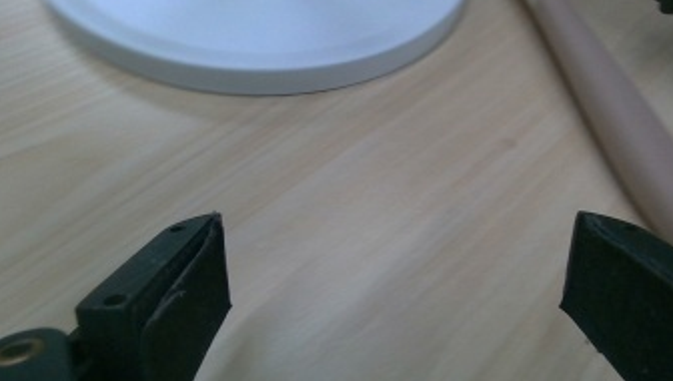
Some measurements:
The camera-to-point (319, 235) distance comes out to 142 mm.
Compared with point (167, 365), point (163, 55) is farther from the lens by 96 mm.
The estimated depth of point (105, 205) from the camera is 144 mm.
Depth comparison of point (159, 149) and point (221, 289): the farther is point (159, 149).
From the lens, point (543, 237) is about 146 mm away.
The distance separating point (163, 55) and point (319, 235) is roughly 91 mm.
